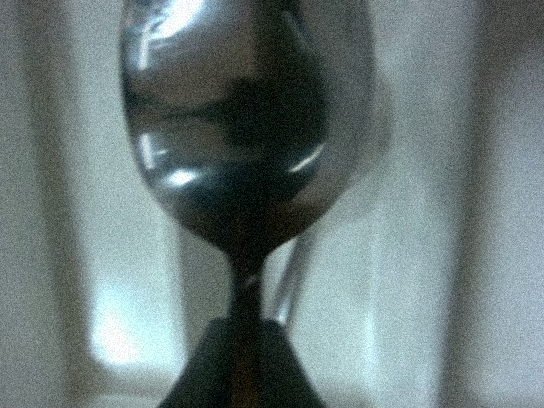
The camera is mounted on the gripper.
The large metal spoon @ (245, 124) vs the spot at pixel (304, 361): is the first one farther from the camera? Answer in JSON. {"answer": false}
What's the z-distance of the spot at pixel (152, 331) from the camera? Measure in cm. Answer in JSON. {"answer_cm": 20.8}
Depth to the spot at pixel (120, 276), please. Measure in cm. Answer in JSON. {"answer_cm": 20.1}
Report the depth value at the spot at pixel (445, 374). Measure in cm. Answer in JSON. {"answer_cm": 20.3}
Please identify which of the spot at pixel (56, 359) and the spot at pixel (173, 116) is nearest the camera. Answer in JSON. {"answer": "spot at pixel (173, 116)"}
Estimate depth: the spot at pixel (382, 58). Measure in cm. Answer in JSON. {"answer_cm": 17.2}
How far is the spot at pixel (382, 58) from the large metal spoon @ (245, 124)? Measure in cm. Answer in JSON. {"answer_cm": 11.5}
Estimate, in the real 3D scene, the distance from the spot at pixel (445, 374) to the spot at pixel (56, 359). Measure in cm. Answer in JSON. {"answer_cm": 22.2}
